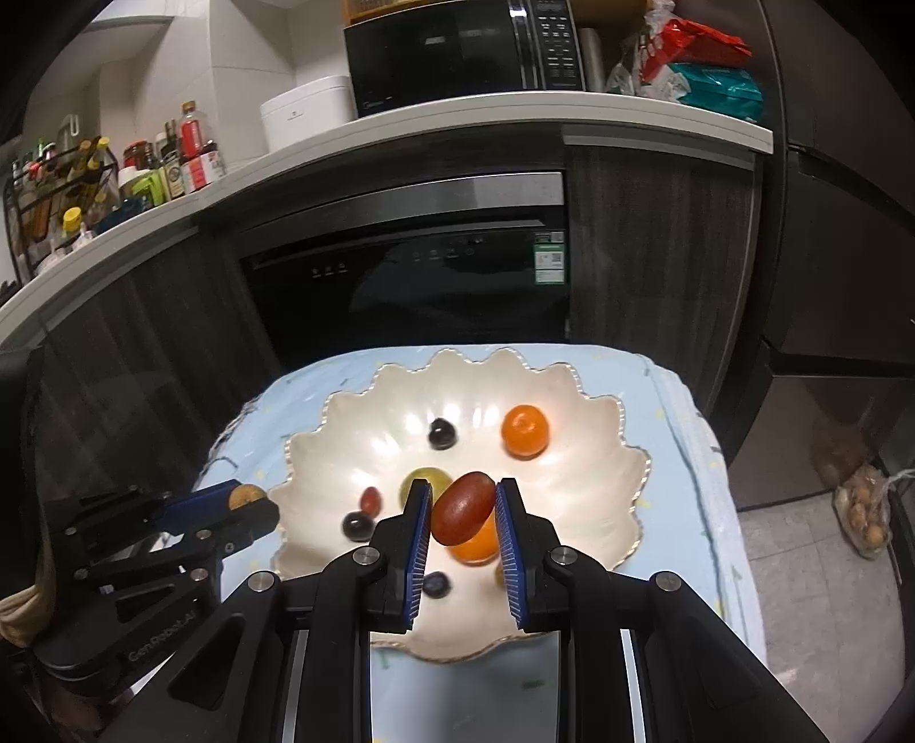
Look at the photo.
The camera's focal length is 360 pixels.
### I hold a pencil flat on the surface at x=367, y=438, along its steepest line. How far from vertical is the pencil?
40°

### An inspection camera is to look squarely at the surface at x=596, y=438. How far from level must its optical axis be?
35°

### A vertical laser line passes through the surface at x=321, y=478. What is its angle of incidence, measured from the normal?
56°

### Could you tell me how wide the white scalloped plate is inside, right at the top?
10.4 inches

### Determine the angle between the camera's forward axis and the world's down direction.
54°

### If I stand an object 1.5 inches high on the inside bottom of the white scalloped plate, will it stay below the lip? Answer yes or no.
yes

